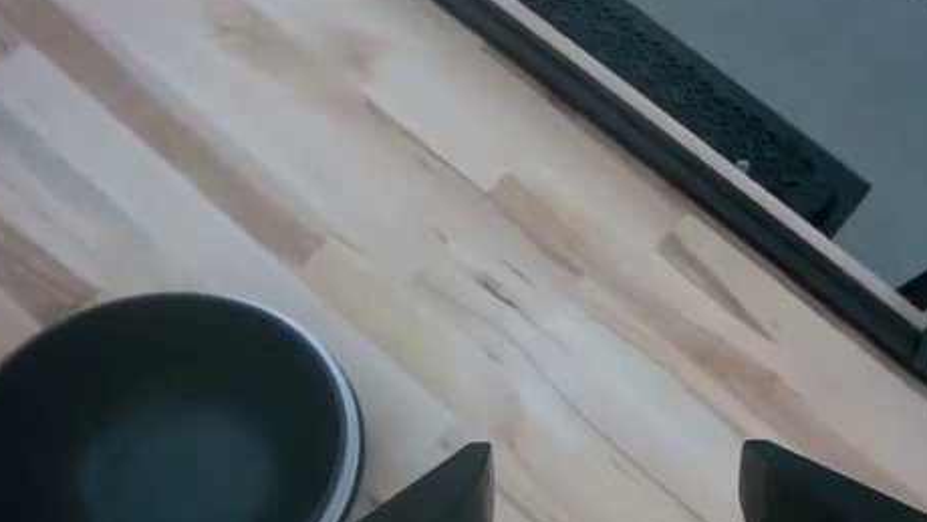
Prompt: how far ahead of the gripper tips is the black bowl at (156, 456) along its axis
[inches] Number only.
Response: 7.4

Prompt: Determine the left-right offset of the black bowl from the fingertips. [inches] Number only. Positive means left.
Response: 8.2

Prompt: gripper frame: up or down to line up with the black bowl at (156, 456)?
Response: down

